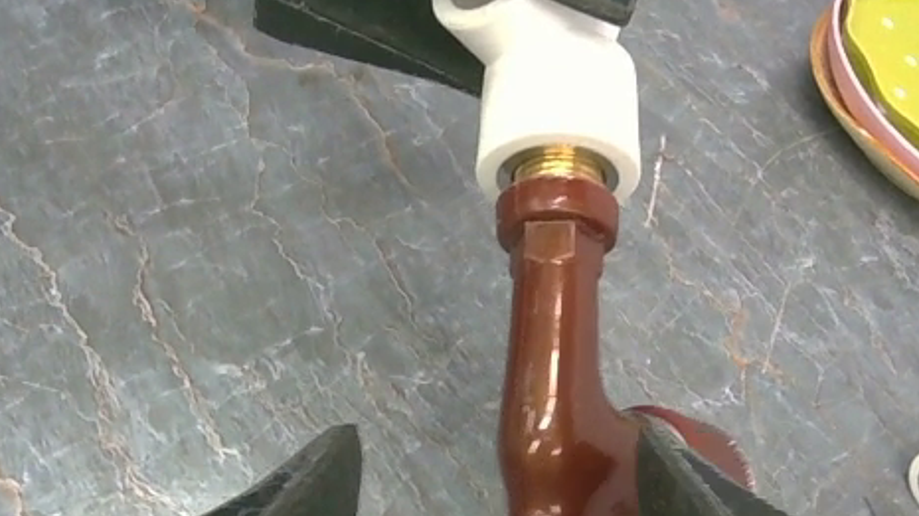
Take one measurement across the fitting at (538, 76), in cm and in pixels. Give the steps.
Real size ~ 3.5 cm
Edges: (480, 92), (630, 53)
Size in pixels = sqrt((630 - 480)**2 + (92 - 53)**2) = 155 px
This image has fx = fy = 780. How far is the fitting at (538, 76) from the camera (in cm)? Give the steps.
Distance from the camera = focal length * real size / size in pixels = 780 * 3.5 / 155 = 17.6 cm
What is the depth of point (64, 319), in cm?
27.4
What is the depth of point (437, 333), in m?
0.314
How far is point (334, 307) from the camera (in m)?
0.307
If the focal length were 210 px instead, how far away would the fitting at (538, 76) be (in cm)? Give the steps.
Distance from the camera = focal length * real size / size in pixels = 210 * 3.5 / 155 = 4.7 cm
